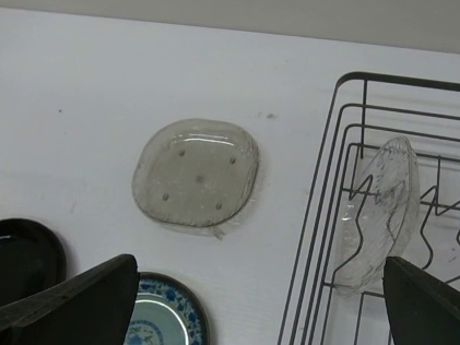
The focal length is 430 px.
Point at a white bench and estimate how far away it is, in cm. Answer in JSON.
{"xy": [47, 95], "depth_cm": 59.1}
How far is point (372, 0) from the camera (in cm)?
52.9
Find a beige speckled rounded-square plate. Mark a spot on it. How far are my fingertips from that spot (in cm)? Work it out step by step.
Where the fingertips would meet: at (258, 266), depth ≈ 14.9 cm
Beige speckled rounded-square plate: at (196, 170), depth ≈ 51.7 cm
Forward = object depth − fingertip depth = 51.7 − 14.9 = 36.8 cm
Right of the fingertips ≈ -9.0 cm
Down from the fingertips ≈ -6.7 cm
Distance = √(forward² + right² + down²) = √(36.8² + (-9.0)² + (-6.7)²) = 38.5 cm
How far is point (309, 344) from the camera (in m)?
0.418
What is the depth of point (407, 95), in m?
0.546
